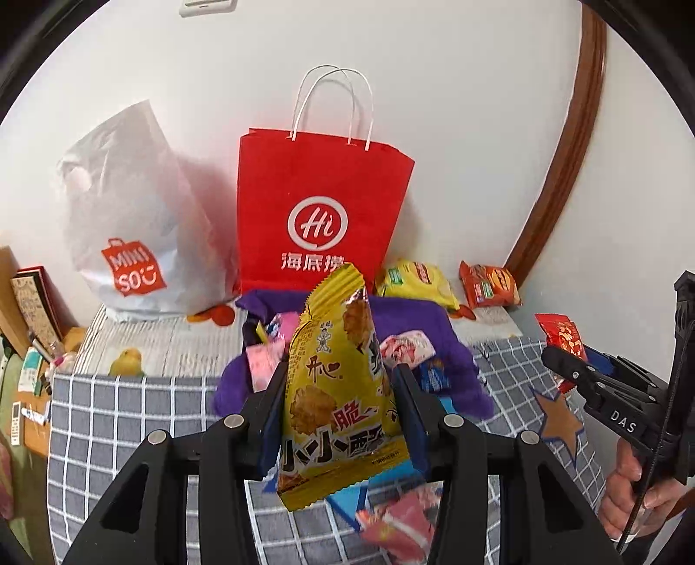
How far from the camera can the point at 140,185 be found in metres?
0.208

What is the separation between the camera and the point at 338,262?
405 millimetres

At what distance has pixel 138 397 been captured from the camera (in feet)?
0.799

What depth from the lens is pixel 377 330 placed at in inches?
17.03

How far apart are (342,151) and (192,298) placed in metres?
0.294

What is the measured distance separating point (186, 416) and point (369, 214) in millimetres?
354

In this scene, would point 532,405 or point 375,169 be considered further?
point 532,405

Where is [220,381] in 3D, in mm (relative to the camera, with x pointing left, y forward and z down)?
(139, 273, 92)

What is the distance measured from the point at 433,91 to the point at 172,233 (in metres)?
0.452

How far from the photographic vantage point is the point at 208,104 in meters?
0.275

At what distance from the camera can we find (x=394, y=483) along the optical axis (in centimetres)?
25.2

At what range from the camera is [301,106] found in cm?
31.8

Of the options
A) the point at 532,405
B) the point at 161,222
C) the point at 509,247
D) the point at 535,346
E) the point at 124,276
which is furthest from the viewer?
the point at 509,247

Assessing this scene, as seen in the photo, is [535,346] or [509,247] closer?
[535,346]

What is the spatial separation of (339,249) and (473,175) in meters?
0.334

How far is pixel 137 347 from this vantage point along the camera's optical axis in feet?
1.005

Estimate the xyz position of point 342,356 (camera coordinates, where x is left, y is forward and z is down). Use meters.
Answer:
(0.000, 0.088, 0.018)

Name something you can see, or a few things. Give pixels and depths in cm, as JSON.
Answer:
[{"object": "purple fabric basket", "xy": [451, 347], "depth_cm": 39.9}, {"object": "red paper bag", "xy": [321, 208], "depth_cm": 34.2}, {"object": "white plastic bag", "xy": [130, 226], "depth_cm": 23.3}, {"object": "yellow snack packet", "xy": [342, 391], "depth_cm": 8.6}]
